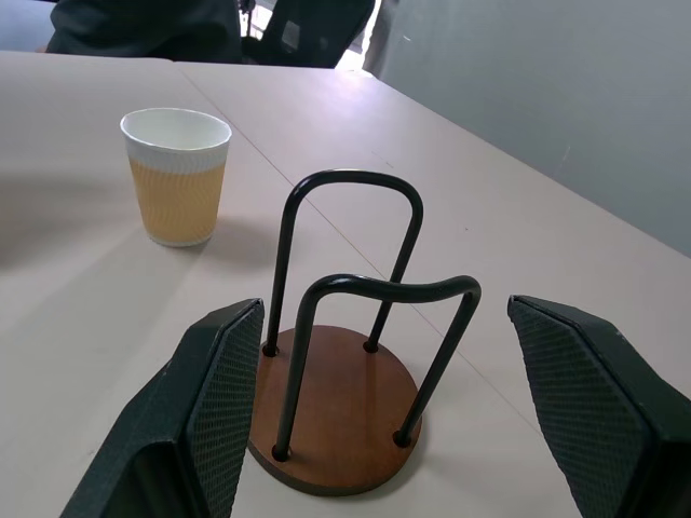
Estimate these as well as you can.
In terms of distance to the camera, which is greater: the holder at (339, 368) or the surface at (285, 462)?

The holder at (339, 368).

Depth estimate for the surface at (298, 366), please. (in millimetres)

About 168 millimetres.

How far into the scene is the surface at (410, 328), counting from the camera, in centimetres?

About 30.4 centimetres.

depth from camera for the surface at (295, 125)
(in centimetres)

About 56.6 centimetres.

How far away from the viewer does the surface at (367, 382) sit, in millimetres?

About 250 millimetres.

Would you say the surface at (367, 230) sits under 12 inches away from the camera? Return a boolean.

False

